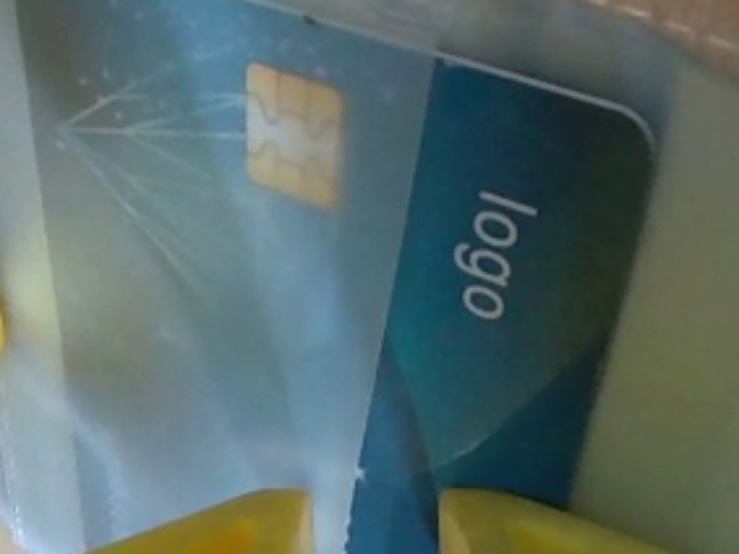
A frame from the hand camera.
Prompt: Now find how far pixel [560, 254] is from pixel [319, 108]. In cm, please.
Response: 2.1

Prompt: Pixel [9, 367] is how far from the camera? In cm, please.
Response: 12.2

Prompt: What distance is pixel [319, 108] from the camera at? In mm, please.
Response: 78

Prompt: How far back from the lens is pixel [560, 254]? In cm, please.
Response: 7.5

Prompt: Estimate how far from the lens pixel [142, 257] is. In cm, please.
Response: 9.8

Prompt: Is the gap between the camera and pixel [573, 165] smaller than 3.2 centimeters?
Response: Nope

